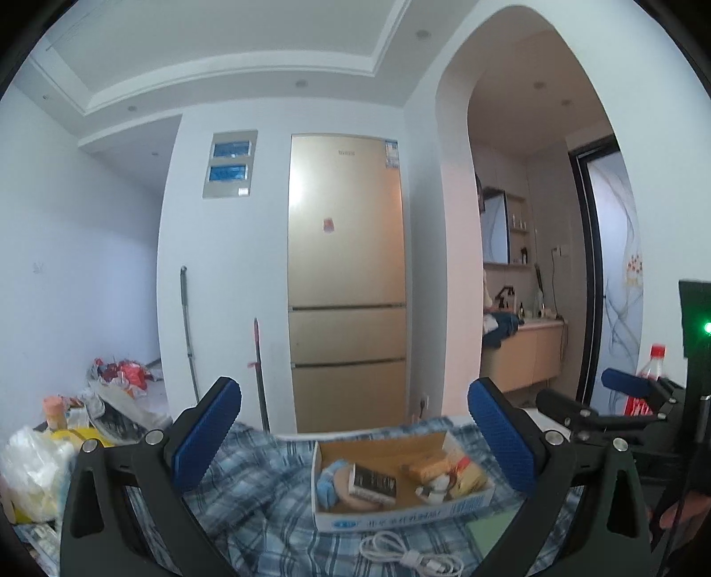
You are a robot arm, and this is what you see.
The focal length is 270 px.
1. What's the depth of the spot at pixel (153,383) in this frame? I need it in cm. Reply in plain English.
Seen from the camera, the spot at pixel (153,383) lies at a depth of 238.4 centimeters.
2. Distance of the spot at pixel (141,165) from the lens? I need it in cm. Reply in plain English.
From the lens, the spot at pixel (141,165) is about 204.1 centimeters away.
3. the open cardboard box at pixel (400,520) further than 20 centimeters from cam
yes
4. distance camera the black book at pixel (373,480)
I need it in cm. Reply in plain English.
The depth of the black book at pixel (373,480) is 30.7 centimeters.
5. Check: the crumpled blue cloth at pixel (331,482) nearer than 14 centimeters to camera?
no
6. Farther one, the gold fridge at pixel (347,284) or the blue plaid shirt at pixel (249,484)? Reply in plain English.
When the gold fridge at pixel (347,284) and the blue plaid shirt at pixel (249,484) are compared by camera distance, the farther is the gold fridge.
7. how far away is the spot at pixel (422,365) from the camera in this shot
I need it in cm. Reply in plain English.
From the look of it, the spot at pixel (422,365) is 164.3 centimeters from the camera.
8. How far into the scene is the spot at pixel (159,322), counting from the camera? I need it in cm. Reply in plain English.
The spot at pixel (159,322) sits 145.7 centimeters from the camera.
